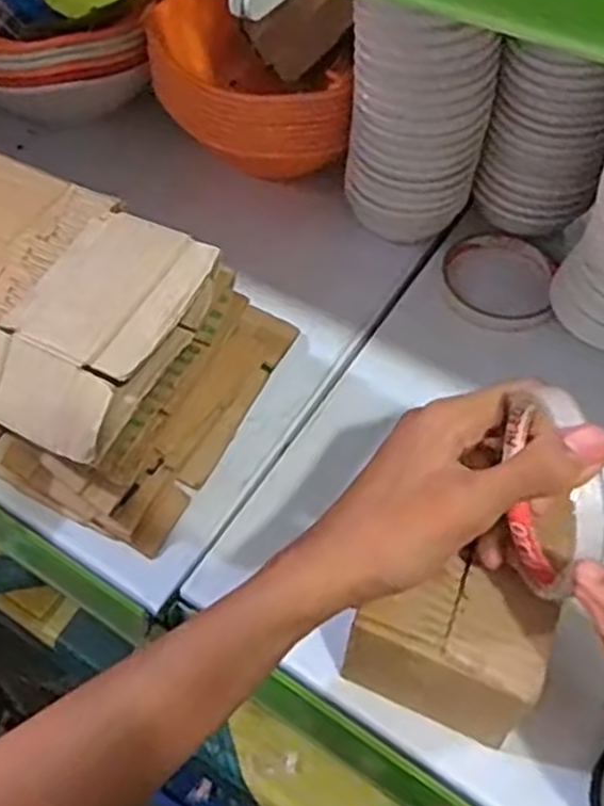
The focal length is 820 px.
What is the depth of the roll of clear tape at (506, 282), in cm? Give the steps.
Edge pixels: (441, 268), (557, 268)
Actual span ~ 8.2 cm
Span in the image = 557 - 441 = 116 px
Distance = focal length * actual span / span in the image = 820 * 8.2 / 116 = 58.0 cm
